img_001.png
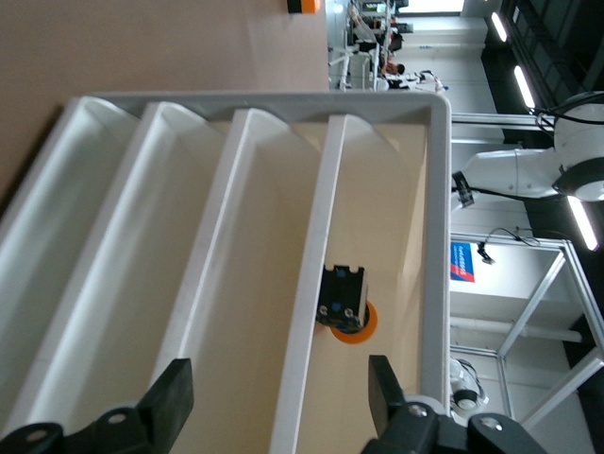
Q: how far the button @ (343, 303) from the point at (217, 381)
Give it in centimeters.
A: 9.3 cm
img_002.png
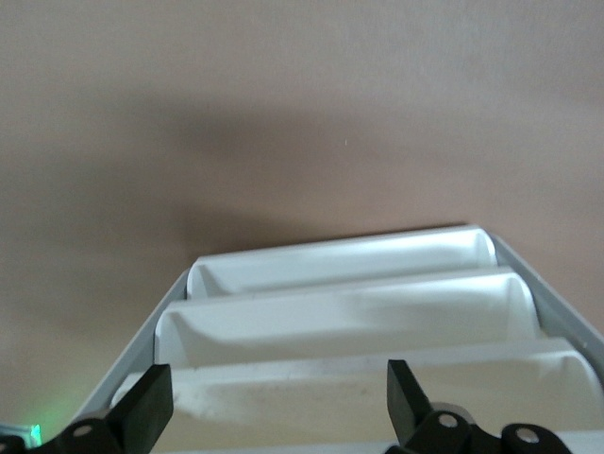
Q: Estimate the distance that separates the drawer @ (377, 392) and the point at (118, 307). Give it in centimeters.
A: 29.1 cm
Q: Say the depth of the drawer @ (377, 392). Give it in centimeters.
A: 19.6 cm
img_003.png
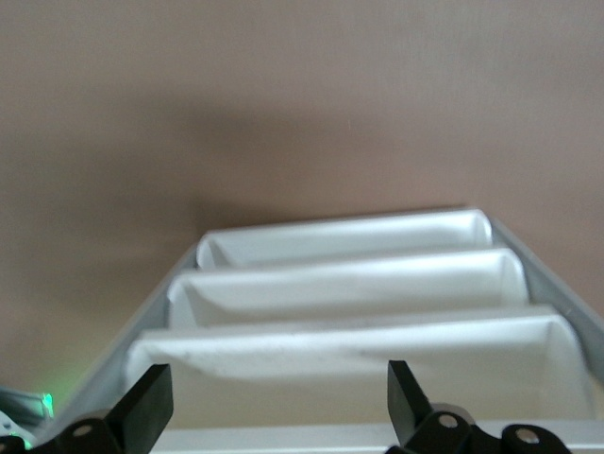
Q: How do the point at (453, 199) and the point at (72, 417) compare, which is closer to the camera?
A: The point at (72, 417)
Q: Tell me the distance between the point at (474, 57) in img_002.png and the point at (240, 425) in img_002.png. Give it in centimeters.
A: 29.3 cm
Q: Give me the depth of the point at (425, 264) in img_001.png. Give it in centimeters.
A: 18.9 cm
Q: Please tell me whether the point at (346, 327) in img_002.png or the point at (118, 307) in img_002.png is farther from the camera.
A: The point at (118, 307) in img_002.png
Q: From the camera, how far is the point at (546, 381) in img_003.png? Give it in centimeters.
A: 20.6 cm
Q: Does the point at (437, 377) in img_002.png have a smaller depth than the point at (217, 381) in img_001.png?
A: Yes
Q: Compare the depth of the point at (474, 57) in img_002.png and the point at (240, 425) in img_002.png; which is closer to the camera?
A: The point at (240, 425) in img_002.png
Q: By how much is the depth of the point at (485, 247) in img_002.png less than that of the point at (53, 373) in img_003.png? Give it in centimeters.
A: 17.3 cm
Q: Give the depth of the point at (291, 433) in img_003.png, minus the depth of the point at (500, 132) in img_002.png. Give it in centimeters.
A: -12.0 cm
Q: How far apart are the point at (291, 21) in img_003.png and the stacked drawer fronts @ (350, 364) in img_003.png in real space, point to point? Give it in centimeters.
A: 25.2 cm
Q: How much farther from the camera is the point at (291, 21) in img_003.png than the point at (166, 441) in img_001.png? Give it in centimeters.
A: 15.7 cm
